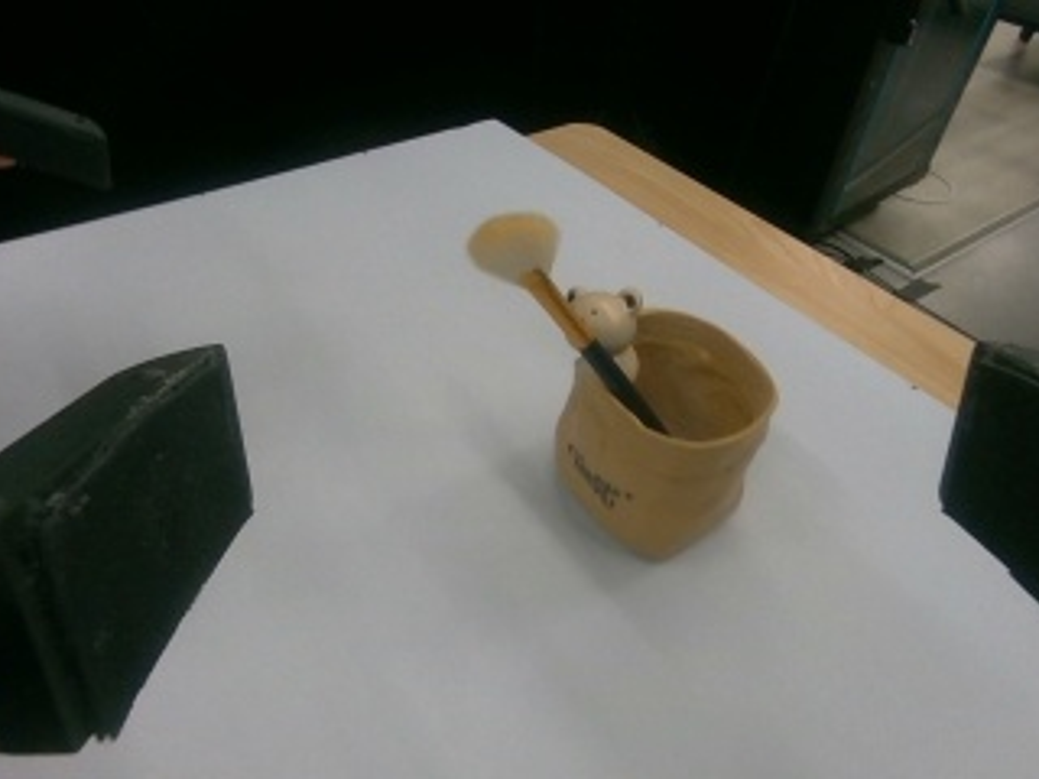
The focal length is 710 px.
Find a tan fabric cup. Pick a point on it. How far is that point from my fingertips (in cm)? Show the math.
Where the fingertips would meet: at (600, 430), depth ≈ 11.2 cm
Tan fabric cup: at (657, 482), depth ≈ 26.3 cm
Forward = object depth - fingertip depth = 26.3 - 11.2 = 15.1 cm
Right of the fingertips ≈ 3.3 cm
Down from the fingertips ≈ 2.8 cm
Straight-line distance = √(forward² + right² + down²) = √(15.1² + 3.3² + 2.8²) = 15.7 cm
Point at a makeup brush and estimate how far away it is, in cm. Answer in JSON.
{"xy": [514, 241], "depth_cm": 22.2}
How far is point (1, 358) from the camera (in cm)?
36.4
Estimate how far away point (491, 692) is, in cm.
25.6
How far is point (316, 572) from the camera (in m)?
0.29
